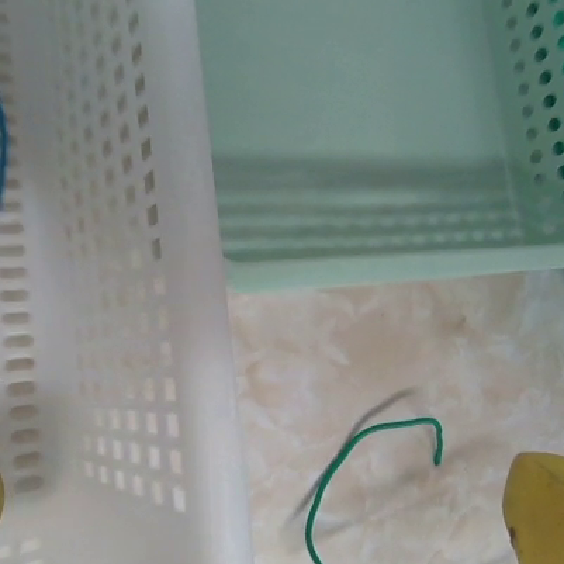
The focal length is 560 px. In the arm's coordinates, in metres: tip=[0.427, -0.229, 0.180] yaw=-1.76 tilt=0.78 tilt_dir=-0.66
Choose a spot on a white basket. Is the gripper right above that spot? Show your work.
White basket: at (76, 357)
Where the gripper would land: (98, 427)
Offset right in the image ≈ -0.013 m
Offset up in the image ≈ 0.028 m
Image right, in the arm's axes = (cos(yaw), sin(yaw)) = (cos(-1.76), sin(-1.76)) = (-0.188, -0.982)
Image up, in the arm's axes = (-sin(yaw), cos(yaw)) = (0.982, -0.188)
Move = offset right × image right + offset up × image up = -0.013 × (-0.188, -0.982) + 0.028 × (0.982, -0.188) = (0.030, 0.008) m
New position = tip + move = (0.427, -0.229) + (0.030, 0.008) = (0.457, -0.221) m
Length of the move = √(0.030² + 0.008²) = 0.031 m
Lined up (within 0.02 m)? 0.031 ≥ 0.02, so no
